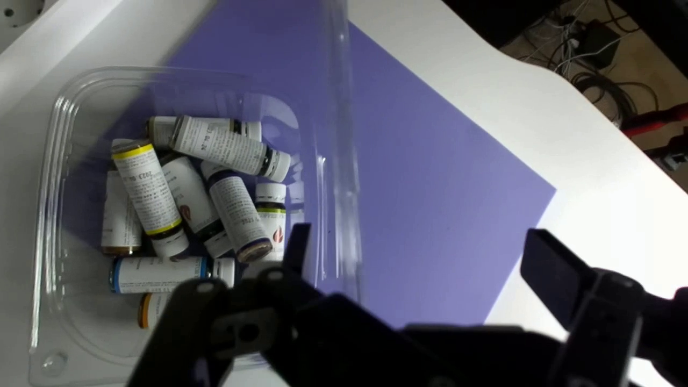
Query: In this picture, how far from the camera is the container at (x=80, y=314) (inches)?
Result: 10.8
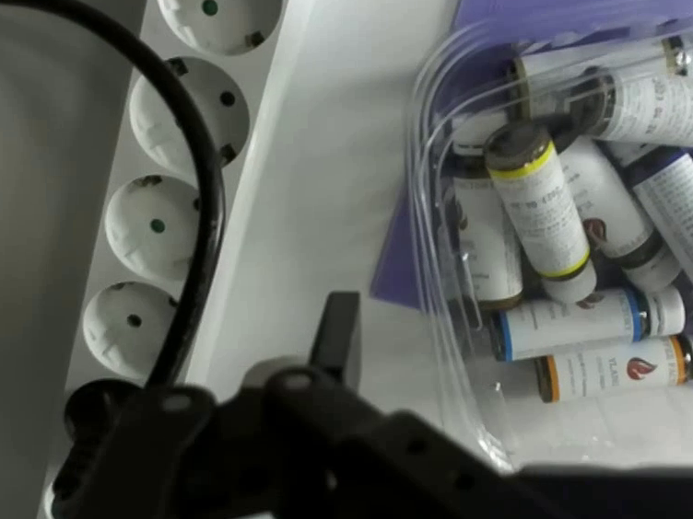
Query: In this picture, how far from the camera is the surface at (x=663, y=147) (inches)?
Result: 9.4
